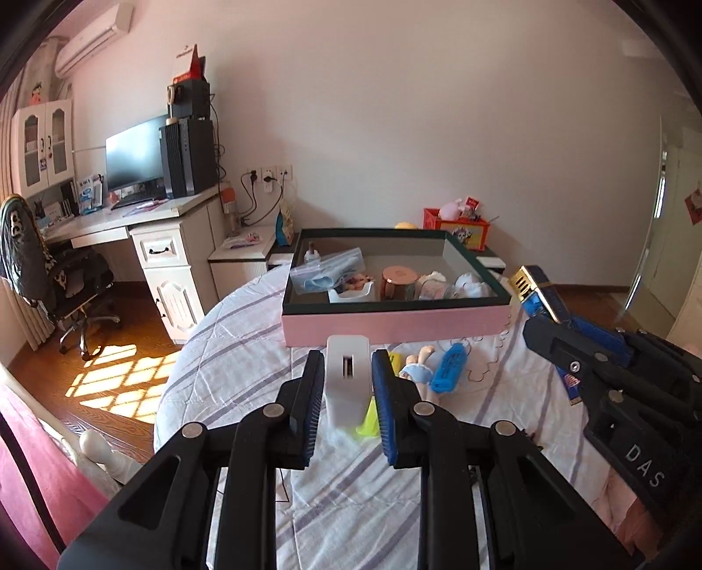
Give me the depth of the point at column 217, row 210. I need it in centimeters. Approximately 122.6 cm.
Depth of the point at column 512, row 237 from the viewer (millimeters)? I'd estimate 1527 mm.
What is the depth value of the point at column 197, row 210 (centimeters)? About 103.5 cm.
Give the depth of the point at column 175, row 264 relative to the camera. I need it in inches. The depth is 39.2 in.
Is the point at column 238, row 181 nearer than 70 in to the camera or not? Yes.
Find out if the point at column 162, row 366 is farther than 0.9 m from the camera Yes.
